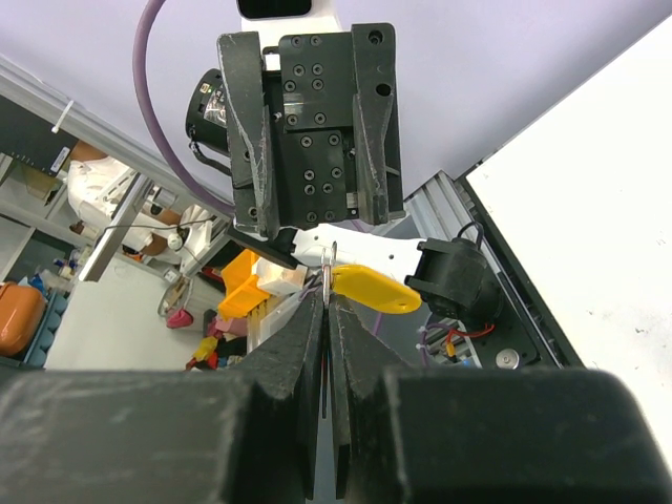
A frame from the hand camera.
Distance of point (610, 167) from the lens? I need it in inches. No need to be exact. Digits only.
21

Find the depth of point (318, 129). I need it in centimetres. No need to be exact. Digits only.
21

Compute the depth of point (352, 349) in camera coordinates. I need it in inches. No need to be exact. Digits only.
4

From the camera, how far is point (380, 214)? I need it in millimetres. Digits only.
168

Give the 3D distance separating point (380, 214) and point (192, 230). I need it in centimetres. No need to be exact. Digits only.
134

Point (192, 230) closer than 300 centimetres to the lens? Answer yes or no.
yes

